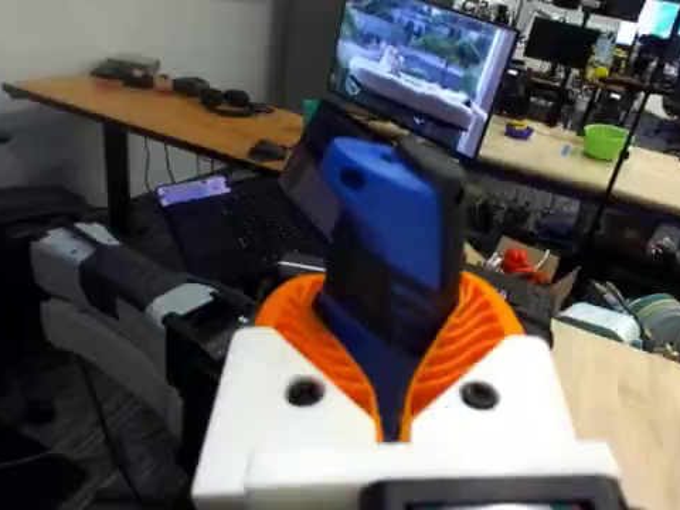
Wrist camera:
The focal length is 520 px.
<question>What depth would a depth sensor at the camera report for the spot at (548, 228)?</question>
<answer>2.87 m</answer>
<question>Which object has the greater depth, the spot at (373, 53) or the spot at (544, 57)?</question>
<answer>the spot at (544, 57)</answer>
<question>What is the distance between the camera and the spot at (165, 112)?</question>
<answer>1.90 m</answer>
<question>Of the spot at (211, 247) and the spot at (254, 55), which one is farther from the camera?</question>
<answer>the spot at (254, 55)</answer>
<question>Estimate how far from the lens the spot at (210, 58) is.</question>
<answer>2.91 m</answer>
<question>Taking depth into account, what's the distance between the spot at (210, 58) and the spot at (165, 112)?</question>
<answer>1.17 m</answer>
<question>Say how far the spot at (211, 247) is from the spot at (254, 55).</question>
<answer>2.61 m</answer>
